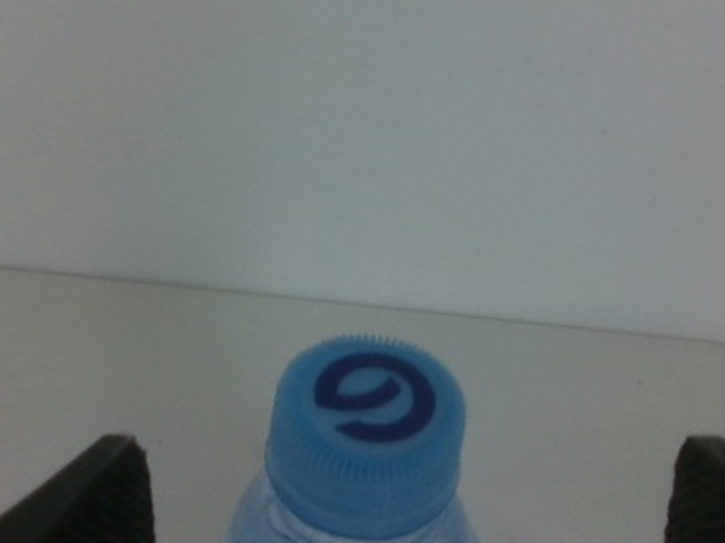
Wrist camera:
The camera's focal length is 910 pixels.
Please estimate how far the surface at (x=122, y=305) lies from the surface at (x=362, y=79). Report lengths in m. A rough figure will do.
0.14 m
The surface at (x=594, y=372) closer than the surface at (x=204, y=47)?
nope
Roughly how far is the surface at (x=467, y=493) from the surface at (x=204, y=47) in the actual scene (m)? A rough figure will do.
0.19 m
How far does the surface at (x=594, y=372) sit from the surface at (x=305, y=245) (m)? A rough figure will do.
0.13 m
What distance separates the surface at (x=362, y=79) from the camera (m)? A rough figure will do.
0.34 m
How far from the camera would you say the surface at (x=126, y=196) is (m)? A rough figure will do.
0.38 m
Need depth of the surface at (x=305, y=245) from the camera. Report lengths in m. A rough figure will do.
0.39 m
